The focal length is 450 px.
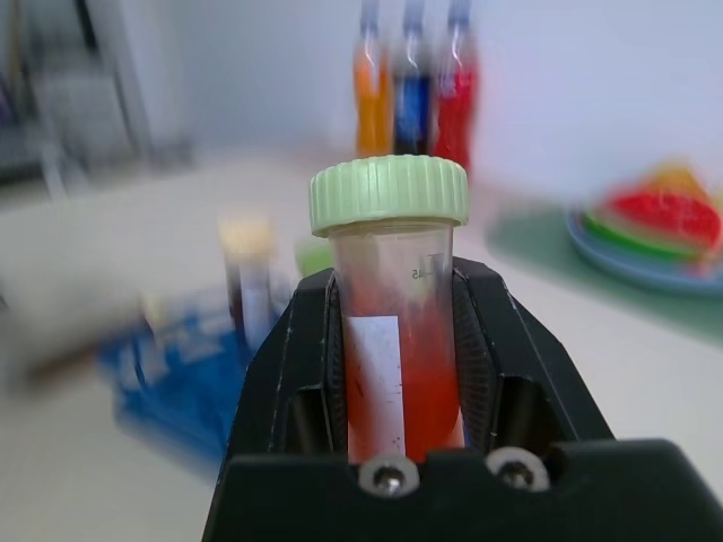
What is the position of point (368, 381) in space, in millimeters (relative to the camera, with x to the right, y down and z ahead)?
(2, 21, 86)

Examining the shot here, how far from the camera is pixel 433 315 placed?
85mm

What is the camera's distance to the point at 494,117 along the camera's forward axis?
2.240 feet

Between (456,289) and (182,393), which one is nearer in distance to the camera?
(456,289)

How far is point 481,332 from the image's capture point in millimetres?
74

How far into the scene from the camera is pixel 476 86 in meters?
0.669

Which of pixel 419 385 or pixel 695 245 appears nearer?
pixel 419 385

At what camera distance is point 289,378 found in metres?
0.067

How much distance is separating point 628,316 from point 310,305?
0.397 metres

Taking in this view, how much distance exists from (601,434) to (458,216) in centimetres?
4.3

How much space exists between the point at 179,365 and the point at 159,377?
1.4cm

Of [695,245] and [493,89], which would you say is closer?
[695,245]

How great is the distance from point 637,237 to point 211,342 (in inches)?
15.09

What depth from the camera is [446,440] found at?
0.088 m

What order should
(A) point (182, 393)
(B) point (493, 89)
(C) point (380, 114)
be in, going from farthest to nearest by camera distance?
1. (C) point (380, 114)
2. (B) point (493, 89)
3. (A) point (182, 393)

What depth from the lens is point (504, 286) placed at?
0.086 meters

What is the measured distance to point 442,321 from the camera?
0.285 feet

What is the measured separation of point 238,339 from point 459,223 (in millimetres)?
235

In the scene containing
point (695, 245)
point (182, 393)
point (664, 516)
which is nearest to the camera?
point (664, 516)

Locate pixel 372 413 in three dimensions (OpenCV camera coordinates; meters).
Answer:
(0.003, 0.028, 0.087)

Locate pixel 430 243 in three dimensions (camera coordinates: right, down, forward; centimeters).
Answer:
(1.4, -0.5, 8.4)

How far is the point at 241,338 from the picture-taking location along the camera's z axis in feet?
0.962

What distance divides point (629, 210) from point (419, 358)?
47.5cm
